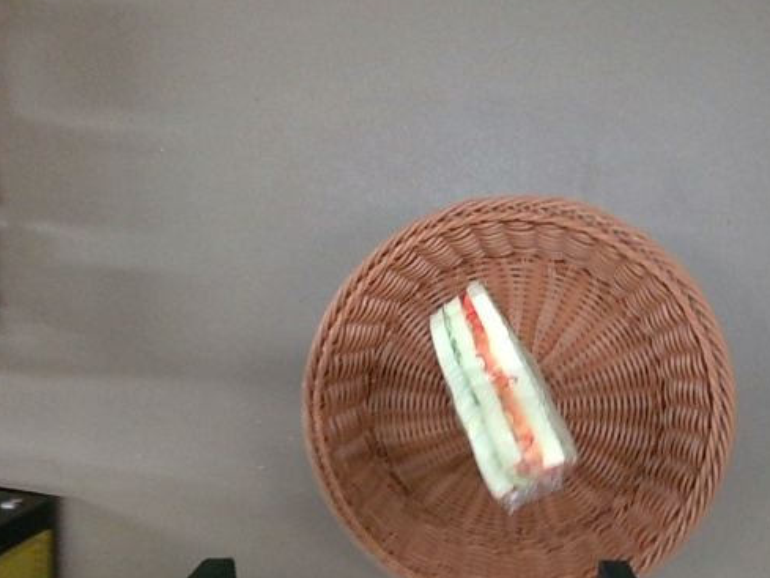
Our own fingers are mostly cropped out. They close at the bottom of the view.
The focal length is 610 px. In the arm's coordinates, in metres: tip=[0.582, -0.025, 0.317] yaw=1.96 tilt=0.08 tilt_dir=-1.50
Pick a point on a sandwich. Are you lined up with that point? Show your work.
Sandwich: at (499, 400)
Going straight down, the gripper lands at: (470, 410)
Error right in the picture ~ 0.018 m
Error up in the picture ~ 0.005 m
Picture right, in the arm's axes = (cos(yaw), sin(yaw)) = (cos(1.96), sin(1.96)) = (-0.379, 0.925)
Picture up, in the arm's axes = (-sin(yaw), cos(yaw)) = (-0.925, -0.379)
Move = error right * picture right + error up * picture up = 0.018 * (-0.379, 0.925) + 0.005 * (-0.925, -0.379) = (-0.011, 0.015) m
Target = tip + move = (0.582, -0.025) + (-0.011, 0.015) = (0.571, -0.010) m
Length of the move = sqrt((-0.011)**2 + 0.015**2) = 0.019 m
Lined up (within 0.02 m)? 0.019 < 0.02, so yes
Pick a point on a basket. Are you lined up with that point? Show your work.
Basket: at (638, 318)
Going straight down, the gripper lands at: (470, 410)
Error right in the picture ~ 0.117 m
Error up in the picture ~ 0.049 m
Picture right, in the arm's axes = (cos(yaw), sin(yaw)) = (cos(1.96), sin(1.96)) = (-0.379, 0.925)
Picture up, in the arm's axes = (-sin(yaw), cos(yaw)) = (-0.925, -0.379)
Move = error right * picture right + error up * picture up = 0.117 * (-0.379, 0.925) + 0.049 * (-0.925, -0.379) = (-0.090, 0.090) m
Target = tip + move = (0.582, -0.025) + (-0.090, 0.090) = (0.492, 0.065) m
Length of the move = sqrt((-0.090)**2 + 0.090**2) = 0.127 m
Lined up (within 0.02 m)? 0.127 >= 0.02, so no
